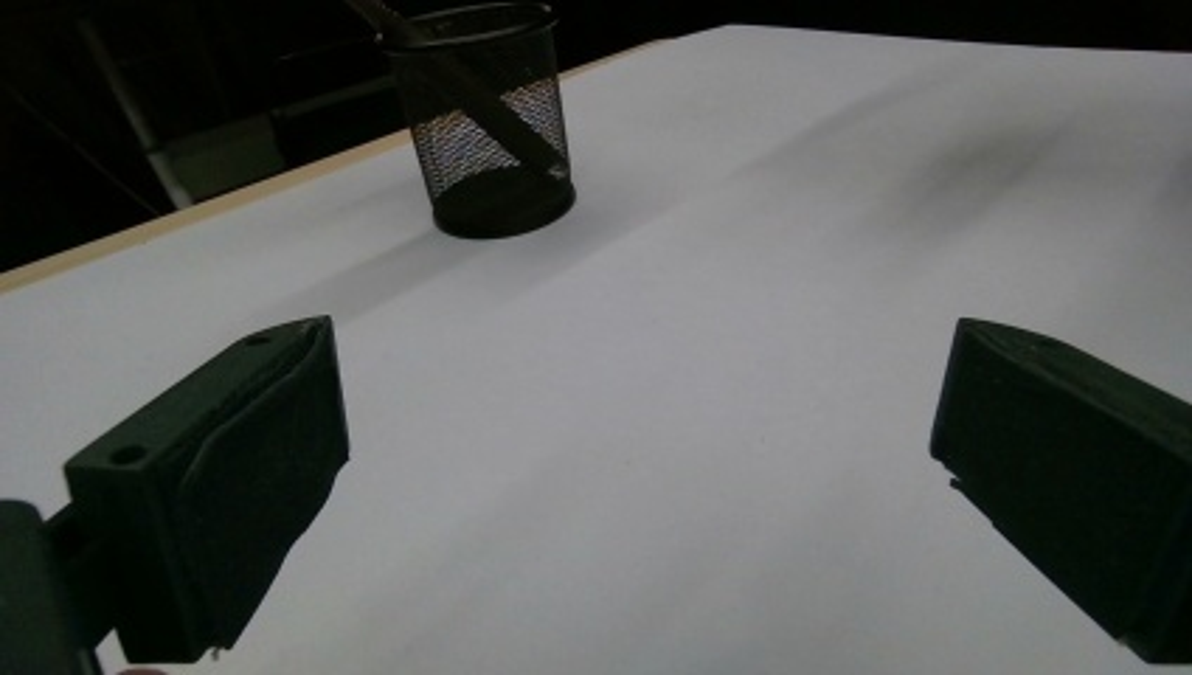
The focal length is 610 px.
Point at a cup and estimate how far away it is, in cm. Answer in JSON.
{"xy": [473, 68], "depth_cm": 27.9}
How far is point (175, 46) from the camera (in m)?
1.34
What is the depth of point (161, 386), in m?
0.25
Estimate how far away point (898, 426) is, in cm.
19.5
